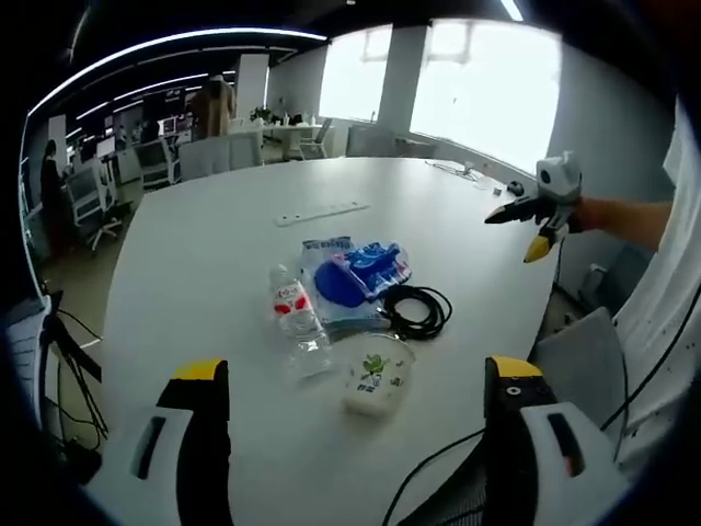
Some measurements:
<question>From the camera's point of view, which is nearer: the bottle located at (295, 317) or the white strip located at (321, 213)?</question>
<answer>the bottle</answer>
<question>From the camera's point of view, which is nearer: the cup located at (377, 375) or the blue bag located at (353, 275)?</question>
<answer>the cup</answer>
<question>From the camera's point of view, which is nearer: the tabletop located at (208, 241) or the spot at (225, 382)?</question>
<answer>the spot at (225, 382)</answer>
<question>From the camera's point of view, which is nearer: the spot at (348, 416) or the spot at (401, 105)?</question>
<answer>the spot at (348, 416)</answer>
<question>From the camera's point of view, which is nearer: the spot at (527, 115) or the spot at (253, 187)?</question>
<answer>the spot at (253, 187)</answer>
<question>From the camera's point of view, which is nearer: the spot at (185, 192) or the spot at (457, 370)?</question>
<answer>the spot at (457, 370)</answer>
